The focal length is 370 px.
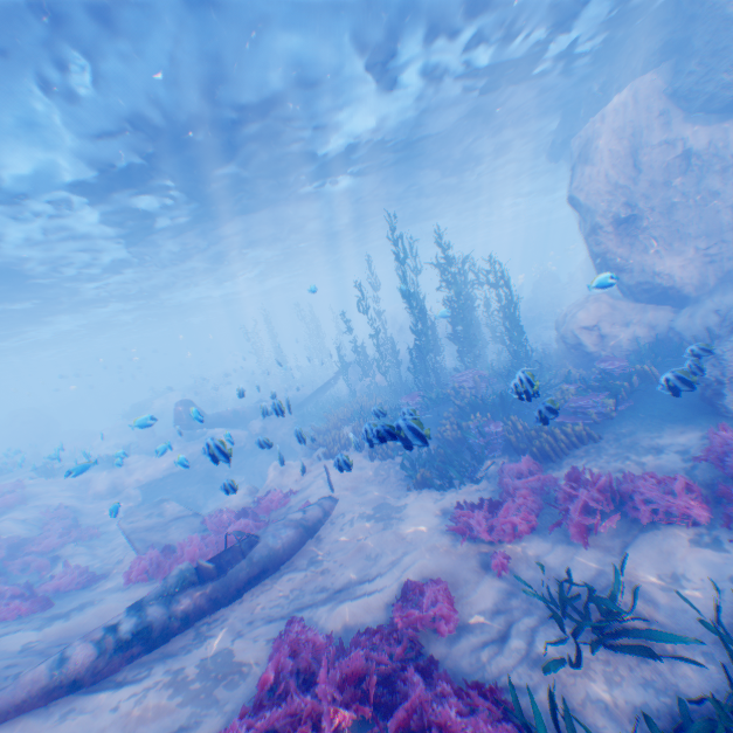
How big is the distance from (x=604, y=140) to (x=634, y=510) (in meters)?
14.2

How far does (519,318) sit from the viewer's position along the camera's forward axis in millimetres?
29658

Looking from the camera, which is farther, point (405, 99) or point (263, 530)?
point (405, 99)

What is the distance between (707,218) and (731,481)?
1055 centimetres

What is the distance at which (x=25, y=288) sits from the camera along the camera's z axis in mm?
23465

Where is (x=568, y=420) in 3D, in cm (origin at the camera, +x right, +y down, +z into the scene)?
(558, 149, 1032)

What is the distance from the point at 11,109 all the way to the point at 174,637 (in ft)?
43.6

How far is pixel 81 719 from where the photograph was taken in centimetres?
504

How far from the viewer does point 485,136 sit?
20629 mm

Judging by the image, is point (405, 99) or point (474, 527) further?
point (405, 99)

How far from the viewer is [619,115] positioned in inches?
559

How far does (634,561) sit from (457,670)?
128 inches

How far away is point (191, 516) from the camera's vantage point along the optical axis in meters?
12.3

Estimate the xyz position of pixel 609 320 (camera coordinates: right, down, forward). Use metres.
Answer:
(8.88, -1.66, 13.68)

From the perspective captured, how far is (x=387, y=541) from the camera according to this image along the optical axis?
8655 millimetres

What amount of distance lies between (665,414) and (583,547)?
4639 mm

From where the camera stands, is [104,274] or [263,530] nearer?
[263,530]

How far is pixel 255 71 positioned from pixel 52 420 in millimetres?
45945

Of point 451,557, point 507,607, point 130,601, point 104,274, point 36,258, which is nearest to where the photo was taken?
point 507,607

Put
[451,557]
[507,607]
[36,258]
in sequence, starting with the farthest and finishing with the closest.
[36,258] > [451,557] > [507,607]

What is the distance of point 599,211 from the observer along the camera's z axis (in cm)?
1340

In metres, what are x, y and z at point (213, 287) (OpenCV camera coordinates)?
(-16.32, -8.46, 39.92)

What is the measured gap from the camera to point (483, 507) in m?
8.49
